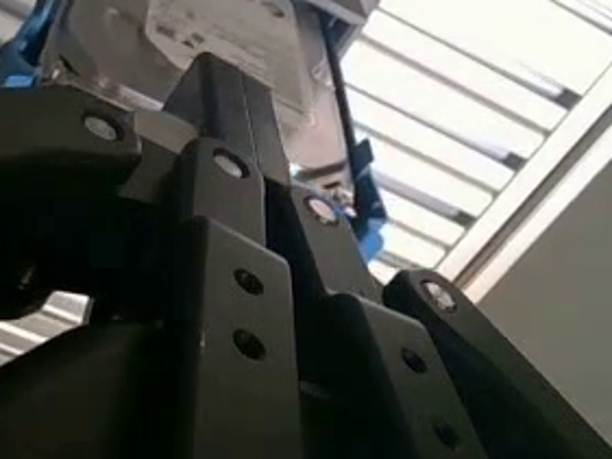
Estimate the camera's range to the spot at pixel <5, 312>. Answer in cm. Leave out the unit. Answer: 10.0
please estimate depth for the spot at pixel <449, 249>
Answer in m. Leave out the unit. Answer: 0.467
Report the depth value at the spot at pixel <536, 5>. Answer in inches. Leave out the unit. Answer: 15.2
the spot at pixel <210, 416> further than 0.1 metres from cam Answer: nope
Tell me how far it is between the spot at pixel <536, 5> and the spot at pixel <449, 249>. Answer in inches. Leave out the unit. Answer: 5.4
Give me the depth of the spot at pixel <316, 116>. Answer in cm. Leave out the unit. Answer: 27.4
